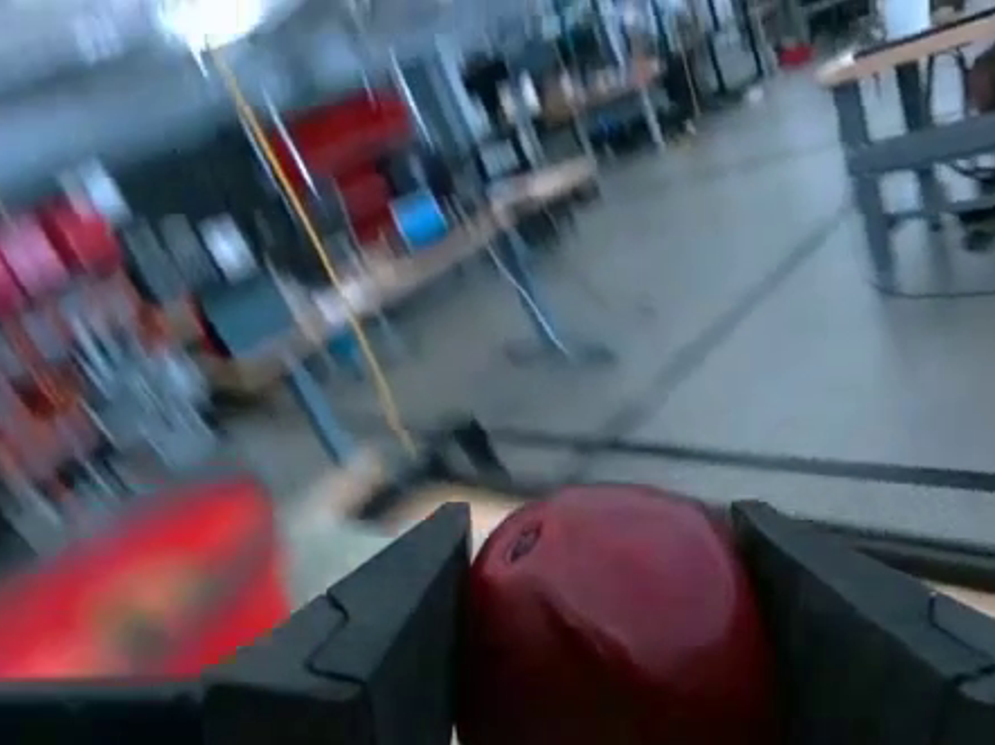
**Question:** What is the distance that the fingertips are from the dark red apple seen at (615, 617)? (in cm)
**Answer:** 2.8

